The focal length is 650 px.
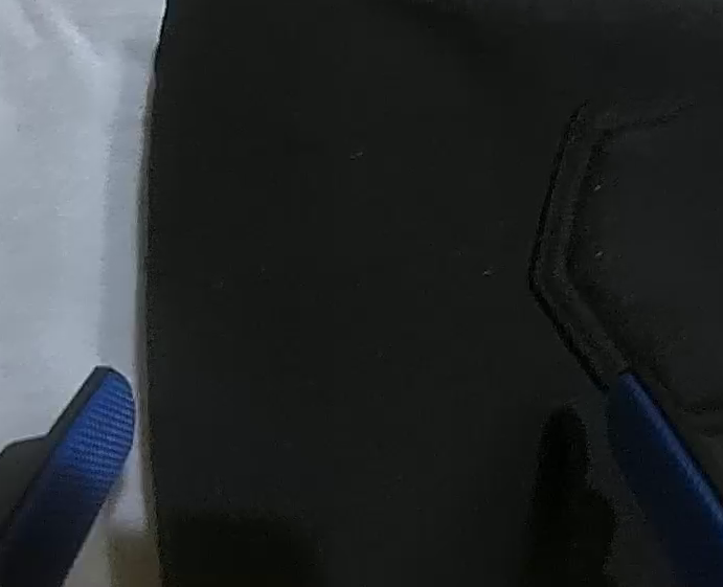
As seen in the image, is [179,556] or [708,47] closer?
[179,556]

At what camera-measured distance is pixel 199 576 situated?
0.124 meters

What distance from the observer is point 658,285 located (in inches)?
5.96

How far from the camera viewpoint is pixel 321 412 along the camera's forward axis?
0.138m

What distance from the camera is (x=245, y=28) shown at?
174 millimetres

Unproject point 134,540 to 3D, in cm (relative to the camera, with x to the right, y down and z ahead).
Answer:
(-6.4, 7.2, 16.7)

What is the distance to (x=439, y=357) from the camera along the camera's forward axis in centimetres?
14.3

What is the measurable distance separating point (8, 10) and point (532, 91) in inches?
8.36

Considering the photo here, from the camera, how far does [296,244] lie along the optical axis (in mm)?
151

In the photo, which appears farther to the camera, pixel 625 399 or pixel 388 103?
pixel 388 103

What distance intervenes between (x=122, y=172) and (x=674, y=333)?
0.576 feet

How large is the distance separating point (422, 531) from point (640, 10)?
17.2 centimetres

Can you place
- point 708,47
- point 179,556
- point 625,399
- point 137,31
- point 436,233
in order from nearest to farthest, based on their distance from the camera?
point 625,399, point 179,556, point 436,233, point 708,47, point 137,31

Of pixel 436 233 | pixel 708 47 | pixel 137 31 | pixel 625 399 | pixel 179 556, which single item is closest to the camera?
pixel 625 399

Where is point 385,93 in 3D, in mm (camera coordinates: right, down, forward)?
(6, -53, 164)

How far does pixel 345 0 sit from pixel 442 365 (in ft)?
0.361

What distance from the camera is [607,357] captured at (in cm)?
14.4

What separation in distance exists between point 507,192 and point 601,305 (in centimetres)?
3.7

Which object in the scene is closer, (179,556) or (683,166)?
(179,556)

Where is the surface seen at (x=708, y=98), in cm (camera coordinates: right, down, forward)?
(10.7, -5.7, 17.1)

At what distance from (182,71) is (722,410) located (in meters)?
0.172

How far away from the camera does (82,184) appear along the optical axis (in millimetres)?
200

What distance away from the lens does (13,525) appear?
0.230 ft
